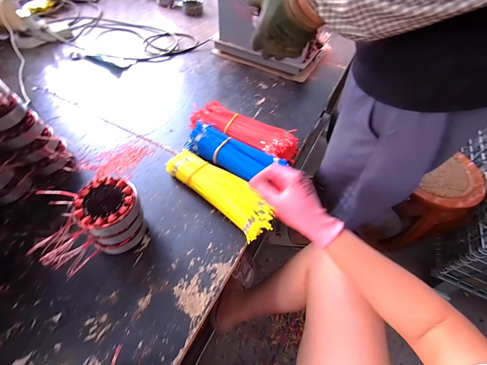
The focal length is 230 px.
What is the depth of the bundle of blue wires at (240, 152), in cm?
52.1
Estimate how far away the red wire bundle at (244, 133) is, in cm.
56.6
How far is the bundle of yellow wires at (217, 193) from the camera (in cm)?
47.5
